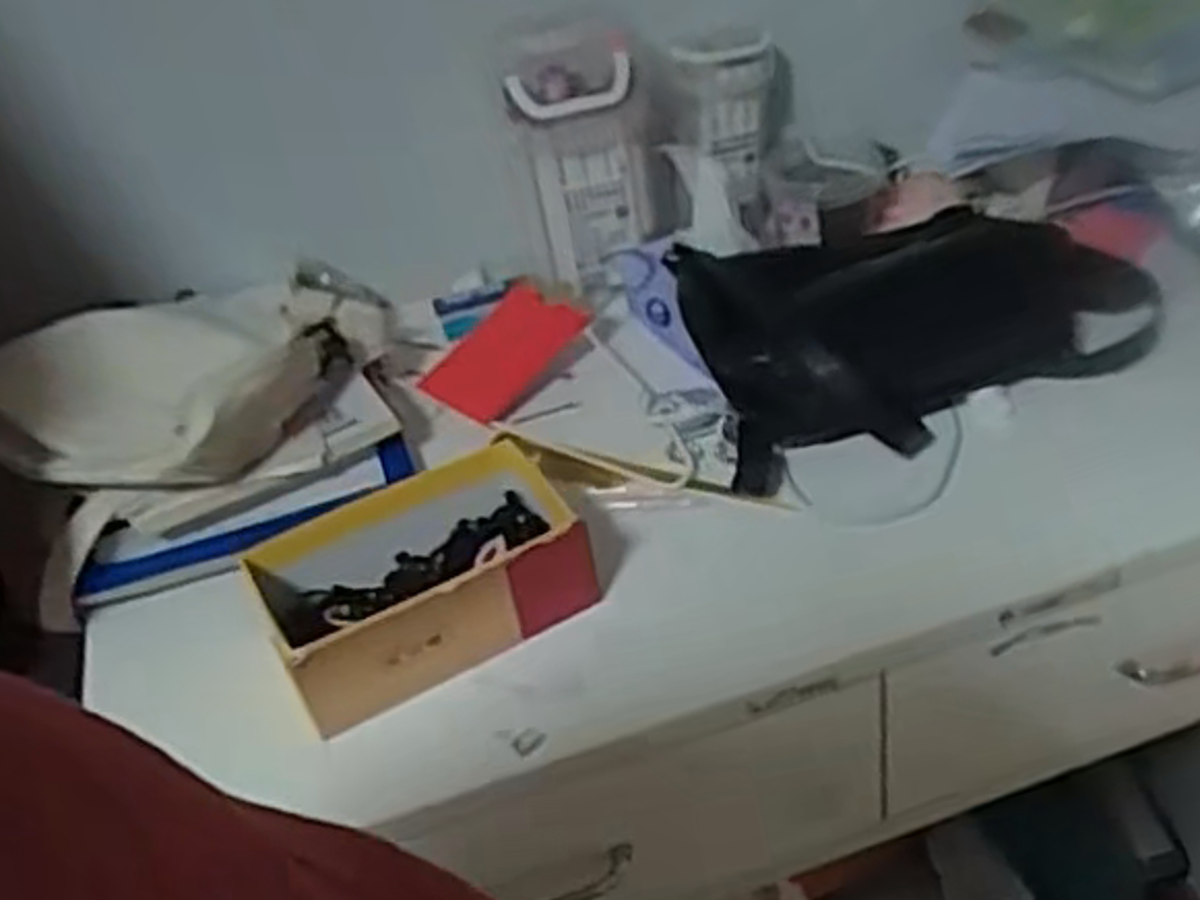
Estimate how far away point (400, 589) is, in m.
0.689
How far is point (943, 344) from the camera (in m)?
0.821
